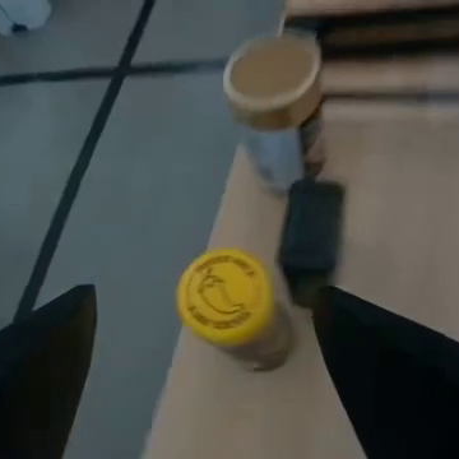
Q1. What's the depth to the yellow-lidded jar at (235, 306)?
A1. 20.0 centimeters.

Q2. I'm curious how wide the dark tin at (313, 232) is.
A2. 3.2 centimeters.

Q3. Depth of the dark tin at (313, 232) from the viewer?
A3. 22.7 centimeters.

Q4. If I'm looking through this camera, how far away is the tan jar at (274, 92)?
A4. 24.8 centimeters.

